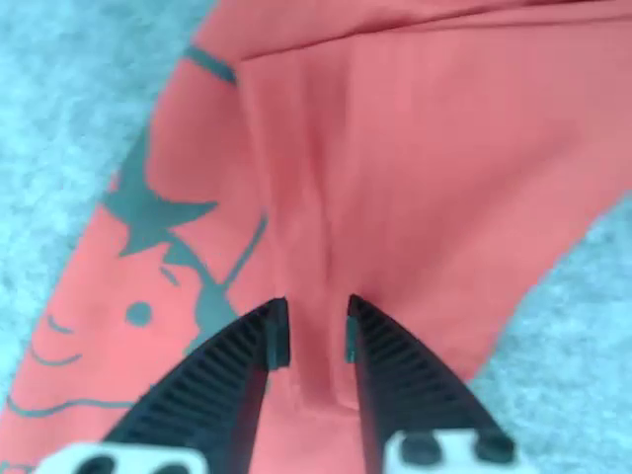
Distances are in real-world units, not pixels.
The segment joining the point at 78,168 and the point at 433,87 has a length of 11.2 cm.
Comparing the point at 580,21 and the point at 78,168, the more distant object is the point at 78,168.
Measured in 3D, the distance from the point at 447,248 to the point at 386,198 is 2.4 cm.
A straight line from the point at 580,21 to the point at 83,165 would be 15.3 cm long.
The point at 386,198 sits 13.1 cm from the camera.
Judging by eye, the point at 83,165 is 14.3 cm from the camera.
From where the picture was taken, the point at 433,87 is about 12.4 cm away.
